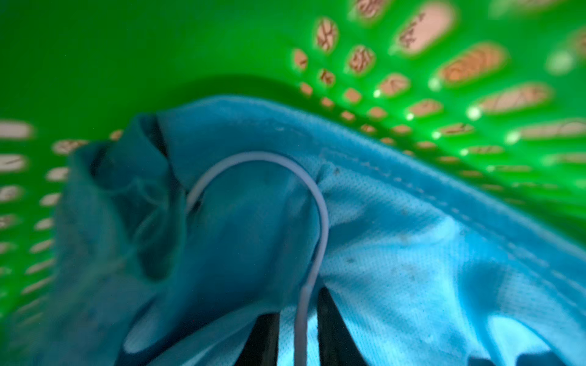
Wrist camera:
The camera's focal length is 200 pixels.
Operator: How much distance separates the camera from the surface at (435, 214)? Report lengths in millimetres. No need to be exact.
Robot: Approximately 80 mm.
Operator: How far does the surface at (378, 274) lie from the point of view of this shot? Report lengths in millimetres. No need to be exact.
Robot: I'd estimate 85 mm.
Operator: Need depth of the surface at (455, 229) from the camera. Report lengths in millimetres. No need to be exact.
Robot: The surface at (455, 229) sits about 82 mm away.
Operator: At what distance from the camera does the surface at (169, 120) appear? Report lengths in millimetres. No need to be exact.
Robot: About 69 mm from the camera.
Operator: Estimate how far the surface at (378, 274) lies from the surface at (435, 214) in the physical scene. Report lengths in millimetres. No need to be exact.
Robot: They're about 32 mm apart.
Operator: What's the camera depth reading for the surface at (248, 345)? Report lengths in millimetres. No need to be exact.
Robot: 65 mm or so.
Operator: What distance separates the surface at (248, 345) from the surface at (169, 120)? Report lengths in millimetres. No need to be exact.
Robot: Straight line: 74 mm.
Operator: Guess how far the surface at (348, 215) is from the lens. Report lengths in millimetres. No need to be exact.
Robot: Close to 82 mm.
